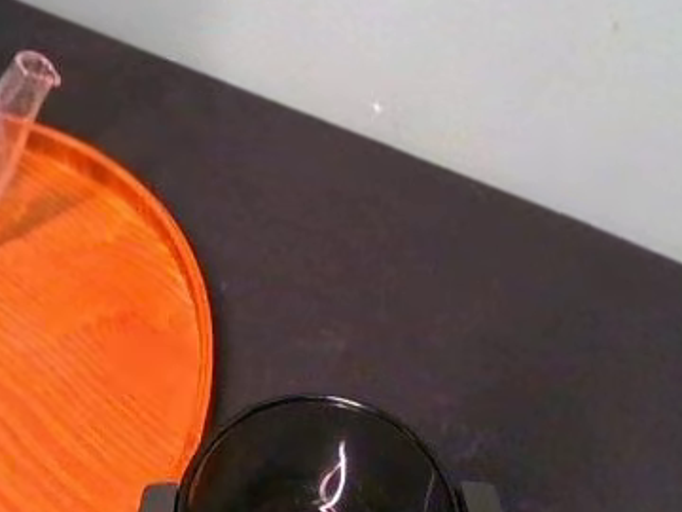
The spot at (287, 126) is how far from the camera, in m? roughly 0.407 m
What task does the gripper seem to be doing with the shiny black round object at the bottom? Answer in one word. Grasping
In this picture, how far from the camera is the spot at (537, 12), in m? roughly 0.333 m
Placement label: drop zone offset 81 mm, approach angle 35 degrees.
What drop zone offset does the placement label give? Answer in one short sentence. The drop zone offset is 81 mm.
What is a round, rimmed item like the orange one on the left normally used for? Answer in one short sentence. It is normally used for holding or carrying things, as a tray.
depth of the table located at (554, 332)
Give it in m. roughly 0.304 m
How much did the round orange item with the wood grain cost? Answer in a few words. Can't tell from the photo.
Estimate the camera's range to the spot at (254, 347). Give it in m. roughly 0.283 m
